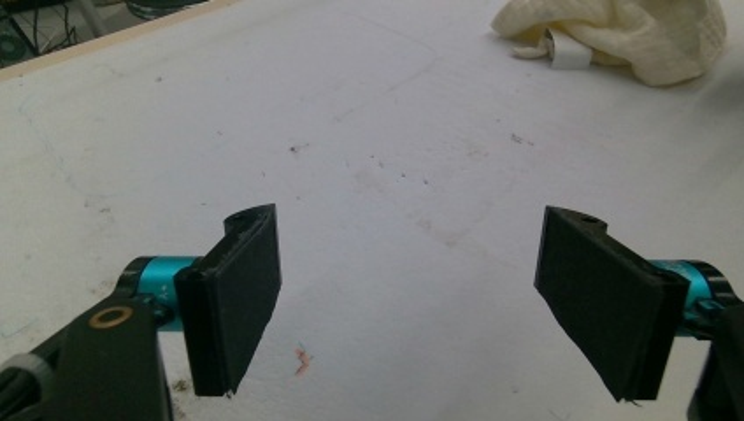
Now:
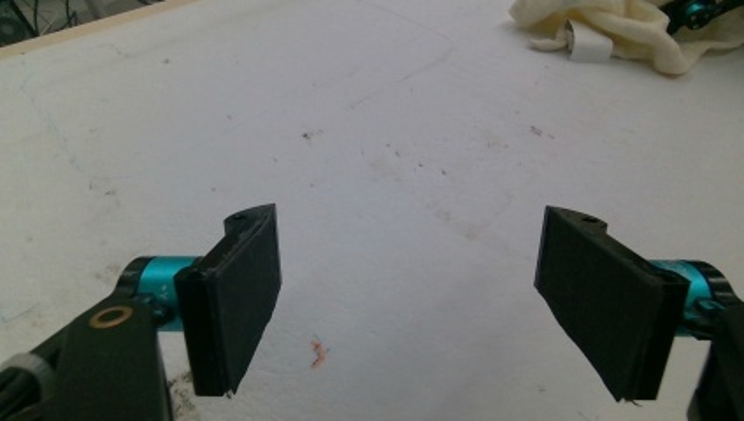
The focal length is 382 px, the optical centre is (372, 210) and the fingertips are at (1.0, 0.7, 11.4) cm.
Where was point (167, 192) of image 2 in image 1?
[159, 207]
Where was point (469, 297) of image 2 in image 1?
[448, 303]
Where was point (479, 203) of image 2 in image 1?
[459, 211]
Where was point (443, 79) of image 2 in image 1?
[426, 90]
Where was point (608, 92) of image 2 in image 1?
[587, 99]
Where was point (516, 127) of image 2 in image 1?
[497, 135]
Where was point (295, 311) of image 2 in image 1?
[281, 320]
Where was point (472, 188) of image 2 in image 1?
[453, 197]
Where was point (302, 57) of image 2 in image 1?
[290, 71]
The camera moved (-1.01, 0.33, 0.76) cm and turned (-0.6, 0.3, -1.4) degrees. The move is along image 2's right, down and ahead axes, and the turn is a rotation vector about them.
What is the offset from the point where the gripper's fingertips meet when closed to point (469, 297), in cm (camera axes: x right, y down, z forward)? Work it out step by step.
Match in image 1: (448, 303)
Lens distortion: small
Corrected for the turn = (448, 303) rotated by (0.6, -0.3, 1.4) degrees = (443, 300)
Disparity in x = 443 − 469 = -26 px
Pixels from centre = 443 − 372 = 71 px
Depth = (focal length × move right − pixels from centre × move ahead) / disparity = (382 × (-1.01) − 71 × 0.76) / (-26) = (-385.82 − 53.96) / (-26) = -439.78 / (-26) = 16.9 cm
Right of the camera = (x − centre x) × depth / focal length = (469 − 372) × 16.9 / 382 = 4.3 cm
Down from the camera = (y − centre y) × depth / focal length = (297 − 210) × 16.9 / 382 = 3.8 cm
Offset = (right, down, depth) − fingertips = (4.3, 3.8, 16.9) − (1.0, 0.7, 11.4) = (3.3, 3.1, 5.5) cm
Between the fingers? no
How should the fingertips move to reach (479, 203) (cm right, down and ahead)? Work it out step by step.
Match in image 1: (459, 211)
Lens distortion: small
Corrected for the turn = (459, 211) rotated by (0.6, -0.3, 1.4) degrees = (457, 209)
Disparity in x = 457 − 479 = -22 px
Pixels from centre = 457 − 372 = 85 px
Depth = (focal length × move right − pixels from centre × move ahead) / disparity = (382 × (-1.01) − 85 × 0.76) / (-22) = (-385.82 − 64.6) / (-22) = -450.42 / (-22) = 20.5 cm
Right of the camera = (x − centre x) × depth / focal length = (479 − 372) × 20.5 / 382 = 5.7 cm
Down from the camera = (y − centre y) × depth / focal length = (203 − 210) × 20.5 / 382 = -0.4 cm
Offset = (right, down, depth) − fingertips = (5.7, -0.4, 20.5) − (1.0, 0.7, 11.4) = (4.7, -1.1, 9.1) cm
Between the fingers? no
